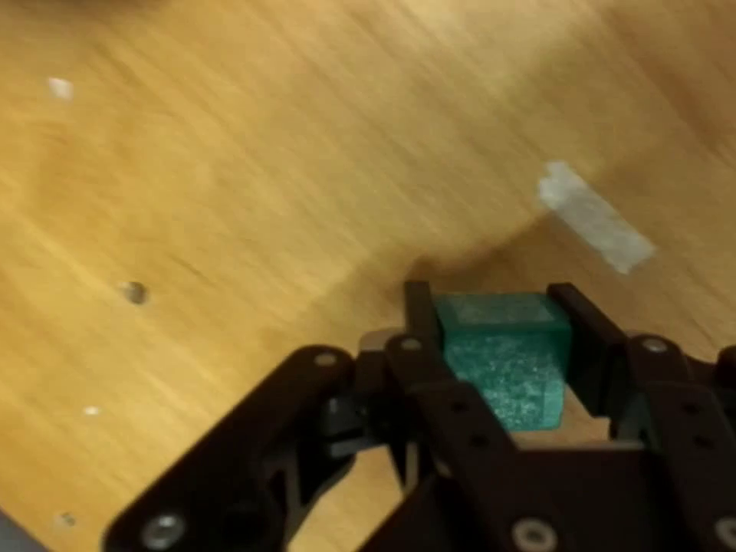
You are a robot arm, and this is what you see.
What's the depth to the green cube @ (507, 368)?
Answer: Looks like 14.4 cm.
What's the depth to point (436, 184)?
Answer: Looks like 18.2 cm.
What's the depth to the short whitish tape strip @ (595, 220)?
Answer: Looks like 17.3 cm.
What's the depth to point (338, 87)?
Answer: Looks like 18.0 cm.
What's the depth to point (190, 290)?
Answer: Looks like 21.8 cm.
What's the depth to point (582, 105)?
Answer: Looks like 16.4 cm.
